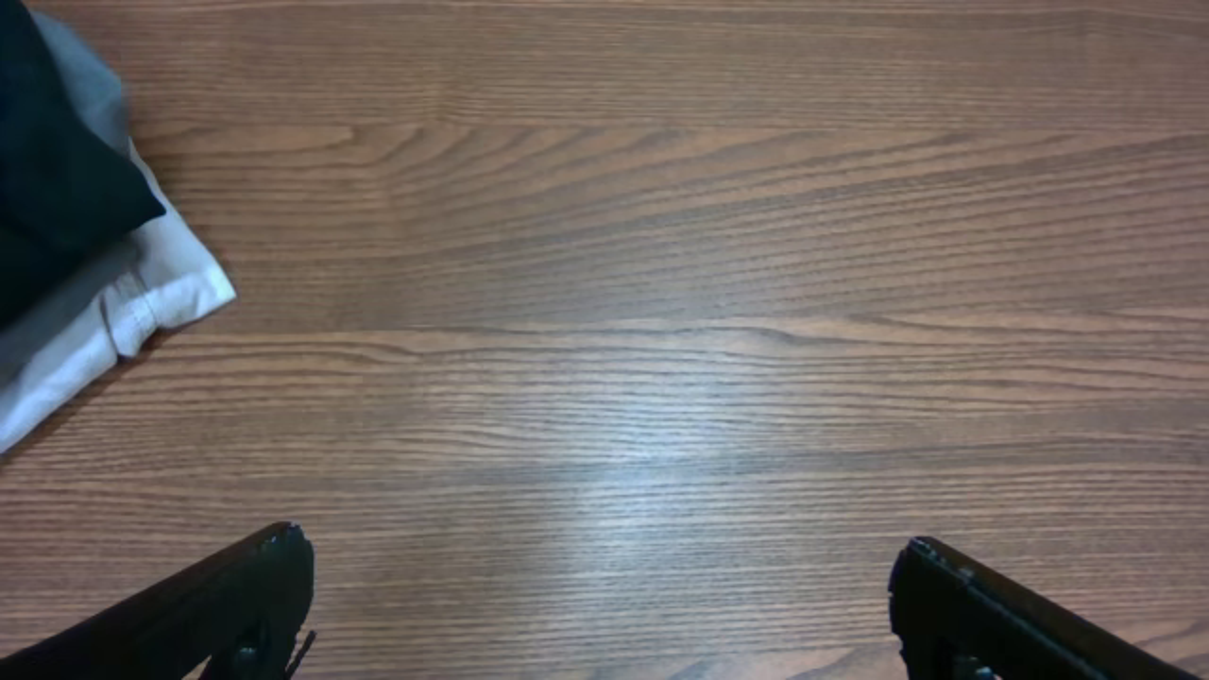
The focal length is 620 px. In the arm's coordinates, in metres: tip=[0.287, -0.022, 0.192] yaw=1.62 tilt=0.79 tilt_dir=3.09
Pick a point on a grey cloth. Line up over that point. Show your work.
Grey cloth: pixel (89, 82)
Going straight down, the gripper lands at: (562, 552)
Offset right in the image ≈ -0.209 m
Offset up in the image ≈ 0.189 m
Image right, in the arm's axes = (cos(yaw), sin(yaw)) = (cos(1.62), sin(1.62)) = (-0.049, 0.999)
Image up, in the arm's axes = (-sin(yaw), cos(yaw)) = (-0.999, -0.049)
Move = offset right × image right + offset up × image up = -0.209 × (-0.049, 0.999) + 0.189 × (-0.999, -0.049) = (-0.179, -0.218) m
Target = tip + move = (0.287, -0.022) + (-0.179, -0.218) = (0.108, -0.240) m
Length of the move = √((-0.179)² + (-0.218)²) = 0.282 m
Lined up to begin with (within 0.02 m)? 0.282 ≥ 0.02, so no
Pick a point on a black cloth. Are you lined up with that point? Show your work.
Black cloth: pixel (78, 199)
Going straight down, the gripper lands at: (562, 552)
Offset right in the image ≈ -0.178 m
Offset up in the image ≈ 0.118 m
Image right, in the arm's axes = (cos(yaw), sin(yaw)) = (cos(1.62), sin(1.62)) = (-0.049, 0.999)
Image up, in the arm's axes = (-sin(yaw), cos(yaw)) = (-0.999, -0.049)
Move = offset right × image right + offset up × image up = -0.178 × (-0.049, 0.999) + 0.118 × (-0.999, -0.049) = (-0.109, -0.184) m
Target = tip + move = (0.287, -0.022) + (-0.109, -0.184) = (0.178, -0.206) m
Length of the move = √((-0.109)² + (-0.184)²) = 0.214 m
Lined up (within 0.02 m)? 0.214 ≥ 0.02, so no
